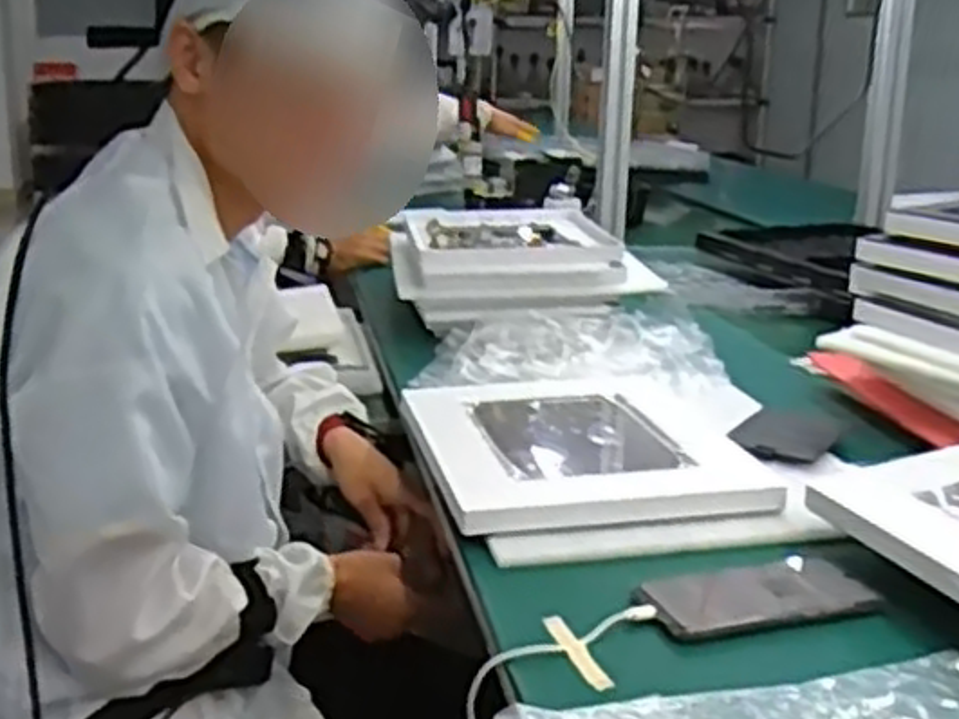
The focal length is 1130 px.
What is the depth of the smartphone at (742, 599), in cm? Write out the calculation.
Edge pixels: (656, 621), (868, 586)
Real span across the line of sight ≈ 14.2 cm
Span in the image = √((868 − 656)² + (621 − 586)²) = 215 px
Distance from the camera = focal length × real span / span in the image = 1130 × 14.2 / 215 = 74.6 cm
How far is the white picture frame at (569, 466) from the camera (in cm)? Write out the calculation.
Edge pixels: (444, 500), (786, 481)
Real span across the line of sight ≈ 29.7 cm
Span in the image = √((786 − 444)² + (500 − 481)²) = 343 px
Distance from the camera = focal length × real span / span in the image = 1130 × 29.7 / 343 = 97.8 cm
